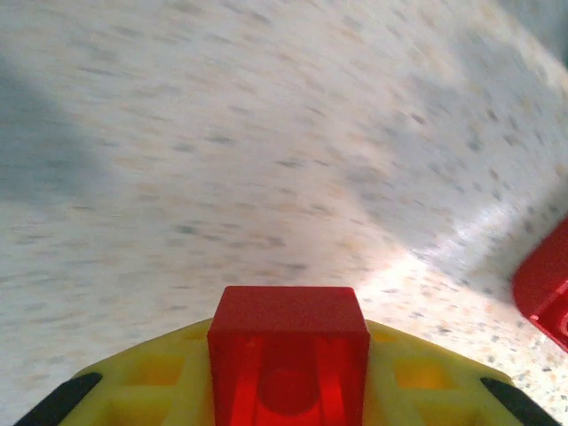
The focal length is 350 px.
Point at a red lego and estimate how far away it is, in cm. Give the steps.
Location: (288, 346)
Endpoints: (209, 356), (367, 356)
Size in the image = 367 - 209 = 158 px
Real size ≈ 3.2 cm
Depth = focal length × real size / size in the image = 350 × 3.2 / 158 = 7.1 cm
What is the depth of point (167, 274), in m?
0.116
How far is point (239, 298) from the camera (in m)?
0.078
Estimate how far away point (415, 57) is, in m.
0.105
